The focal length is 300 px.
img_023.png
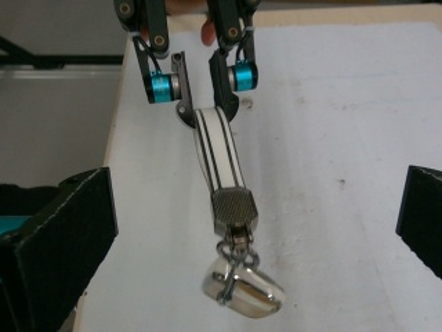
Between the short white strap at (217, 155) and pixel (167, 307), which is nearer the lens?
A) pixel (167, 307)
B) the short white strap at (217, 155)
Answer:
B
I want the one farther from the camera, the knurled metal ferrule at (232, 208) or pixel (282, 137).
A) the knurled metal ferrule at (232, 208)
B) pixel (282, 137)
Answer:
B
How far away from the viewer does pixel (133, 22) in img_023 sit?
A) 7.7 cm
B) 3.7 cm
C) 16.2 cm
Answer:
C
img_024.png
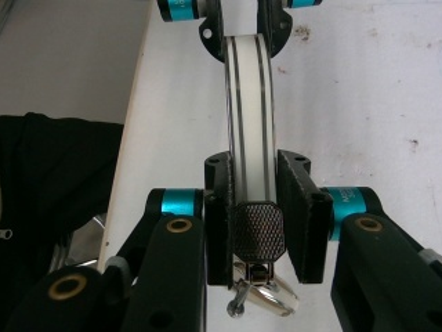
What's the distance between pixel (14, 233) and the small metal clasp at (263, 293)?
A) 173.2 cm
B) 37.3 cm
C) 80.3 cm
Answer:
B
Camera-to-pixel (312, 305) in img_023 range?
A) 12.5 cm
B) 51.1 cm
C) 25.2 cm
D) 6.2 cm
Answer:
C
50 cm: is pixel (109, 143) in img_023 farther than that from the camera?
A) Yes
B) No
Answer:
B
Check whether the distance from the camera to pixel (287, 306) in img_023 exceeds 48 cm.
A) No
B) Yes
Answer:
A
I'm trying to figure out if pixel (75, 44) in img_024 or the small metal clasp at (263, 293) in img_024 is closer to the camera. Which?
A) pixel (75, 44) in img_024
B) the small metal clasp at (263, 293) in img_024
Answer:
B
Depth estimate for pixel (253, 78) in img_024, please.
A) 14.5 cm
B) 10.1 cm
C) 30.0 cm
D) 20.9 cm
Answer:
B
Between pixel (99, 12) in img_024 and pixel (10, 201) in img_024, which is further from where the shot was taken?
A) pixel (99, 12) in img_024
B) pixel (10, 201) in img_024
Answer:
A
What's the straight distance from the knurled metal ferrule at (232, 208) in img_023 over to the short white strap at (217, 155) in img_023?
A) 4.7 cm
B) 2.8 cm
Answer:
B
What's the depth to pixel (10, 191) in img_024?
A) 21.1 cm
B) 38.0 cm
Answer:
B
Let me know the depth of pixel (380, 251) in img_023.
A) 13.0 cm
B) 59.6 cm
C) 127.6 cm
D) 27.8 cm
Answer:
D
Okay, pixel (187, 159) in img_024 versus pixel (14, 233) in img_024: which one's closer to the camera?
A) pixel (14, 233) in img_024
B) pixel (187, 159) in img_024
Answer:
B
